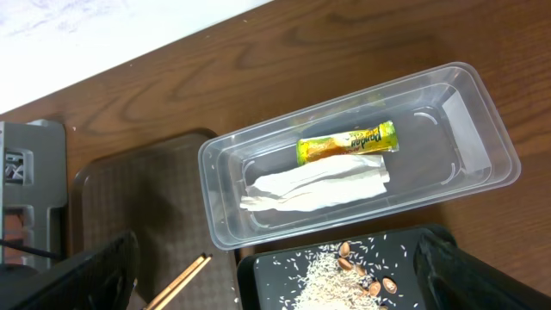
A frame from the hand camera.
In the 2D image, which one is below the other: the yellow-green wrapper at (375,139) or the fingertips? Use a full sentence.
In the 2D image, the fingertips are below the yellow-green wrapper at (375,139).
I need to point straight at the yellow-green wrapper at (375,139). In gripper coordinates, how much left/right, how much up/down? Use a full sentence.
Aligning the claw with the yellow-green wrapper at (375,139) in the tool frame takes 13.2 centimetres to the right and 6.2 centimetres down.
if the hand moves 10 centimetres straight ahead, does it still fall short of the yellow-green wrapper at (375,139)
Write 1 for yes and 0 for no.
1
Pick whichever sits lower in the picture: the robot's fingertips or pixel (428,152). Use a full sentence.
In the picture, the robot's fingertips appear lower than pixel (428,152).
